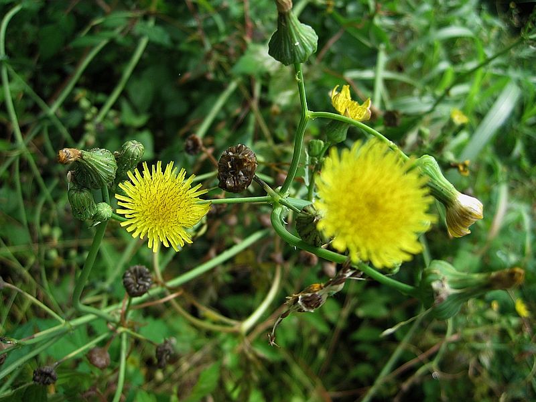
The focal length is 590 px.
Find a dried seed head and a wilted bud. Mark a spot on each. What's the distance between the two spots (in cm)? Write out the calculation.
Dried seed head: at (236, 168), depth ~ 13.7 cm
Wilted bud: at (461, 285), depth ~ 12.9 cm
Gap across the image ~ 5.6 cm
Depth gap = 13.7 - 12.9 = 0.8 cm
Straight-line distance = sqrt(gap across the image**2 + depth gap**2) = sqrt(5.6**2 + 0.8**2) = 5.7 cm
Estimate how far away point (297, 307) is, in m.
0.13
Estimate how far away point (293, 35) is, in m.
0.14
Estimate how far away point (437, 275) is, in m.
0.13
